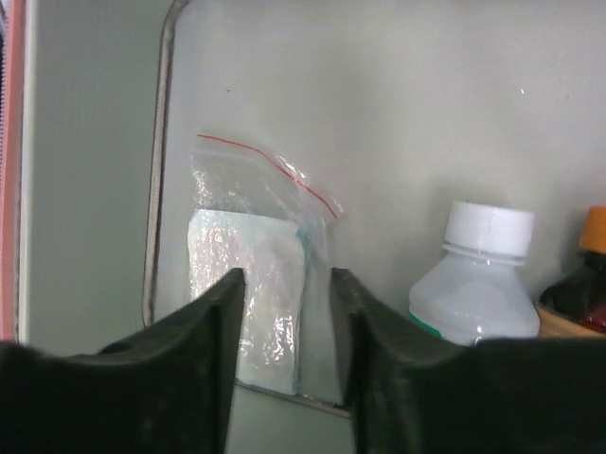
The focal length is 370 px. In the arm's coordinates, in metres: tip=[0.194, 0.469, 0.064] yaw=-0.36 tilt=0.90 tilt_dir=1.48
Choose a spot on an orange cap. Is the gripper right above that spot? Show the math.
Orange cap: at (590, 234)
Spot straight below the gripper: (315, 262)
Gap right in the image: about 0.108 m
Gap up in the image: about 0.017 m
Image right, in the arm's axes = (cos(yaw), sin(yaw)) = (cos(-0.36), sin(-0.36)) = (0.936, -0.352)
Image up, in the arm's axes = (-sin(yaw), cos(yaw)) = (0.352, 0.936)
Move = gap right * image right + gap up * image up = 0.108 * (0.936, -0.352) + 0.017 * (0.352, 0.936) = (0.107, -0.022) m
Target = tip + move = (0.194, 0.469) + (0.107, -0.022) = (0.301, 0.447) m
Distance to move = sqrt(0.107^2 + (-0.022)^2) = 0.109 m
Lined up (within 0.02 m)? 0.109 >= 0.02, so no
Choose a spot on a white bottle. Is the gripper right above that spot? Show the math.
White bottle: at (472, 298)
Spot straight below the gripper: (315, 262)
Gap right in the image: about 0.068 m
Gap up in the image: about -0.004 m
Image right, in the arm's axes = (cos(yaw), sin(yaw)) = (cos(-0.36), sin(-0.36)) = (0.936, -0.352)
Image up, in the arm's axes = (-sin(yaw), cos(yaw)) = (0.352, 0.936)
Move = gap right * image right + gap up * image up = 0.068 * (0.936, -0.352) + (-0.004) * (0.352, 0.936) = (0.062, -0.028) m
Target = tip + move = (0.194, 0.469) + (0.062, -0.028) = (0.256, 0.441) m
Distance to move = sqrt(0.062^2 + (-0.028)^2) = 0.068 m
Lined up (within 0.02 m)? 0.068 >= 0.02, so no
